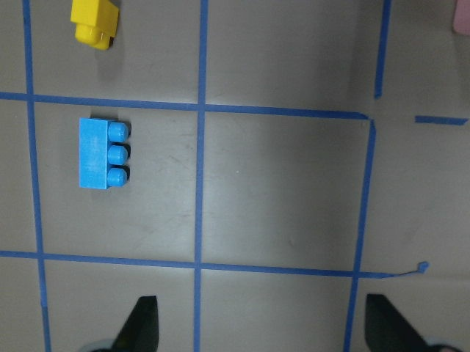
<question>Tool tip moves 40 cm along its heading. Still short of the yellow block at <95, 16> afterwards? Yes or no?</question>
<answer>No</answer>
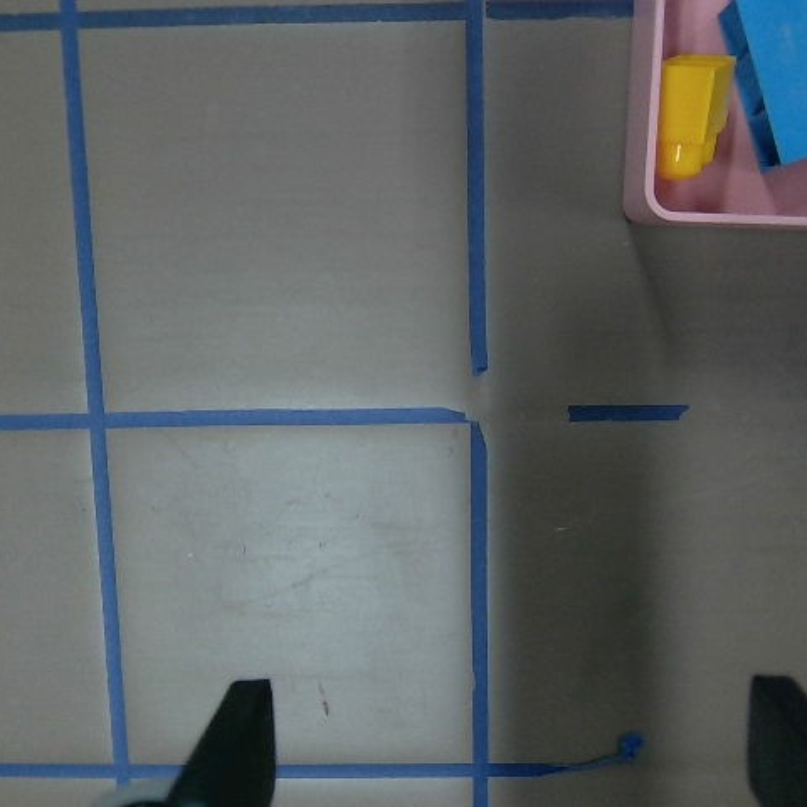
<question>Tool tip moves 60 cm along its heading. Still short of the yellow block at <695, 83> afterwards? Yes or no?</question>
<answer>No</answer>
